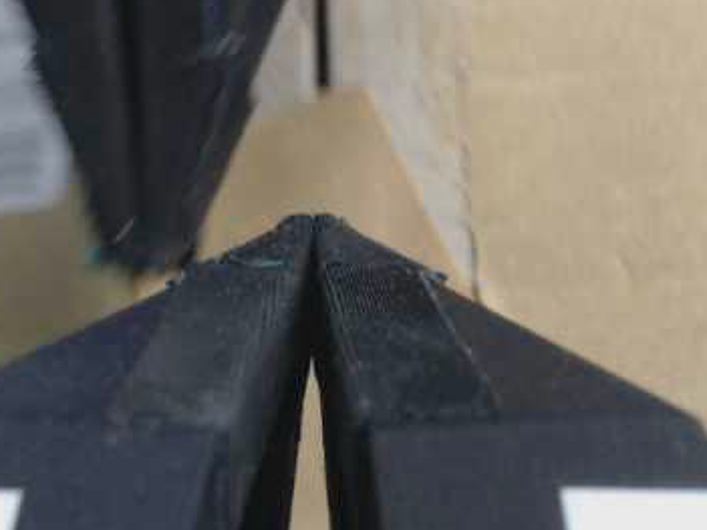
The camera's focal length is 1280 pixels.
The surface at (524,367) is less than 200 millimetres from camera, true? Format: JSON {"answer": true}
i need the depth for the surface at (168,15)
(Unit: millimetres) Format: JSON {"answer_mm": 120}
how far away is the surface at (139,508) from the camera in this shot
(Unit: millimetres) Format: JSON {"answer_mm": 68}
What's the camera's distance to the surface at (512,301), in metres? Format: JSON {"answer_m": 0.183}
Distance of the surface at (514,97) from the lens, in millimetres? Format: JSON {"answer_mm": 204}
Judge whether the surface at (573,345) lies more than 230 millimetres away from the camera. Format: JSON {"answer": false}
